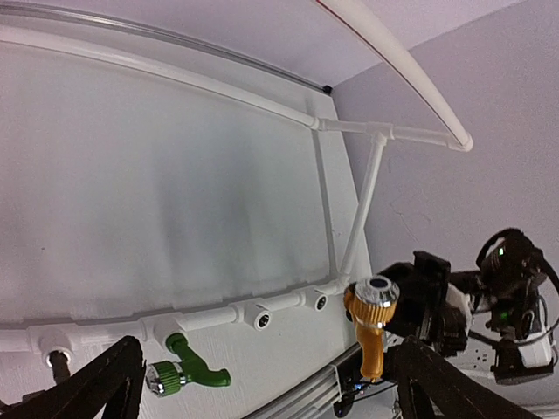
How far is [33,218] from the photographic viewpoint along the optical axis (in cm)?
29.0

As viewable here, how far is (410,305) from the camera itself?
0.292 meters

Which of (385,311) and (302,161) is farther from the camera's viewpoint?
(302,161)

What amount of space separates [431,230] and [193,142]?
0.621 m

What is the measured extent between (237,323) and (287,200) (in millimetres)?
273

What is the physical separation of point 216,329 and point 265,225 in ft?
0.702

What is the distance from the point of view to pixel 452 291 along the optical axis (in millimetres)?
258

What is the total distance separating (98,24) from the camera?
15.40 inches

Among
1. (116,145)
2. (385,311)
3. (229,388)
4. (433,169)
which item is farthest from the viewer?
(433,169)

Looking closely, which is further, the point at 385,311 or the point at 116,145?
the point at 116,145

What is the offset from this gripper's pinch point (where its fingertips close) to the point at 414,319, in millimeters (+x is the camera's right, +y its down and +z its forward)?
(152, 71, 184)

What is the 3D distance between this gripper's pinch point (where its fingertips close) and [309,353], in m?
0.542

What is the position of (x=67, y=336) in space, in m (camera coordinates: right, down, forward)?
(-0.234, 0.152, 0.262)

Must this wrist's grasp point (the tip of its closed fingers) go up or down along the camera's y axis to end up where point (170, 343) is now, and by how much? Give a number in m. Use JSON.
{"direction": "down", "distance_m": 0.118}

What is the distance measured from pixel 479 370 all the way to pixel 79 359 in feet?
2.220

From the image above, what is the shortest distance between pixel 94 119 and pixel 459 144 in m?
0.600

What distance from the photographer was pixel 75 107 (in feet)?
1.156

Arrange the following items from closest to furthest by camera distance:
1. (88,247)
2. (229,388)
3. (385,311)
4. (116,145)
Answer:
(385,311), (88,247), (116,145), (229,388)

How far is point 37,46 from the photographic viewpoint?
1.024 ft

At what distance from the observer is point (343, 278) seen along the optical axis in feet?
2.092

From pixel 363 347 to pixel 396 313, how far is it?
0.079 m

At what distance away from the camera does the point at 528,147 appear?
51.0 cm

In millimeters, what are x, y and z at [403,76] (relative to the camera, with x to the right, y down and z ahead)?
(128, -125, 254)

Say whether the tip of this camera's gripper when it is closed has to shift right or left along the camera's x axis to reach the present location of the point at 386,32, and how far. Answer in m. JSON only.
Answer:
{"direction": "right", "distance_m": 0.092}

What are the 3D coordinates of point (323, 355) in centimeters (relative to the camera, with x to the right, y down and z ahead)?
(11.4, 33.5, 59.3)

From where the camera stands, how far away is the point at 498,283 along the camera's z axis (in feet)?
0.833
